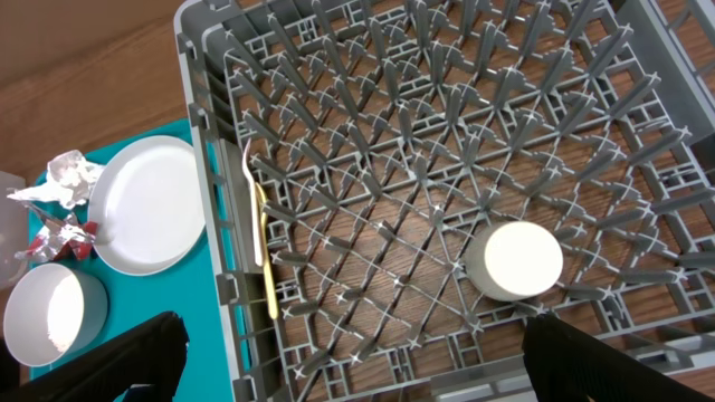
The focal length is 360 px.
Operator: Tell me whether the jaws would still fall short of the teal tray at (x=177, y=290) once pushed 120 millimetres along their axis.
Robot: Yes.
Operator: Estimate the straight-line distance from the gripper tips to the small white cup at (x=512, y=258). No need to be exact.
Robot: The small white cup at (x=512, y=258) is 220 millimetres away.
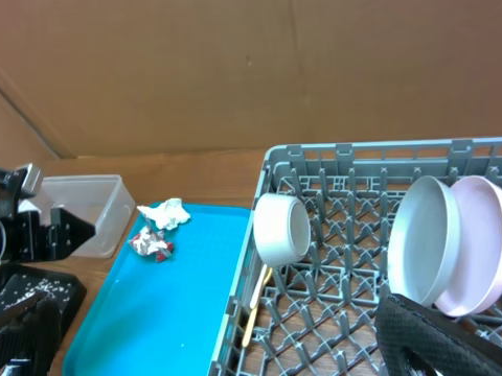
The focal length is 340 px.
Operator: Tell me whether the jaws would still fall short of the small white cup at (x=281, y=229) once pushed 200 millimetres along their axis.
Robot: Yes.
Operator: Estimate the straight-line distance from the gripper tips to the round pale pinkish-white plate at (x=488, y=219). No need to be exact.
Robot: The round pale pinkish-white plate at (x=488, y=219) is 446 millimetres away.
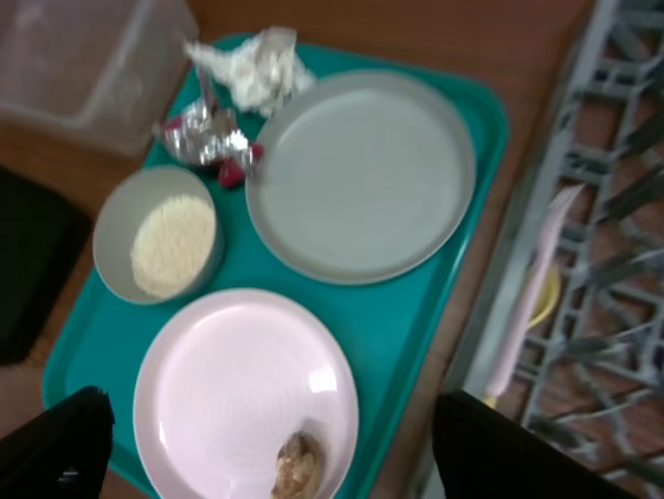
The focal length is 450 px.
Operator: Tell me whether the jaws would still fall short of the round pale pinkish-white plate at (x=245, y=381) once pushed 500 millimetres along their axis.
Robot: No.
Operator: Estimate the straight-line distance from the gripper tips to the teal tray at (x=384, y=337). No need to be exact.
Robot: The teal tray at (x=384, y=337) is 274 millimetres away.
